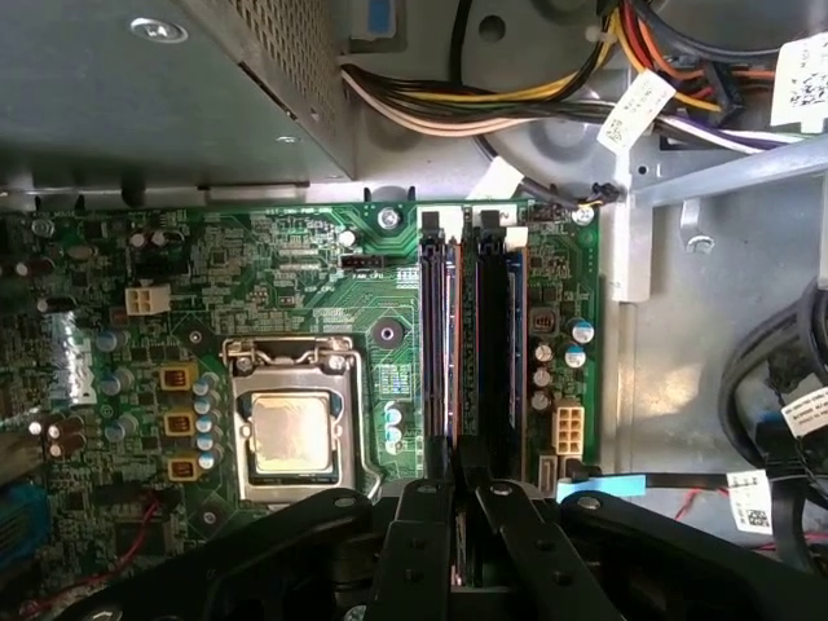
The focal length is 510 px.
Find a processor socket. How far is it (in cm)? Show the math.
Location: (291, 421)
Edge pixels: (291, 392), (291, 472)
Span in the image = 472 − 392 = 80 px
True span ≈ 3.2 cm
Distance = focal length × true span / span in the image = 510 × 3.2 / 80 = 20.4 cm
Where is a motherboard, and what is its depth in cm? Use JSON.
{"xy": [211, 368], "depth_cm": 19.8}
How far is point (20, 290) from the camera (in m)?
0.194
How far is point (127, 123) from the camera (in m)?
0.105
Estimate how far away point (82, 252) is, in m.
0.194
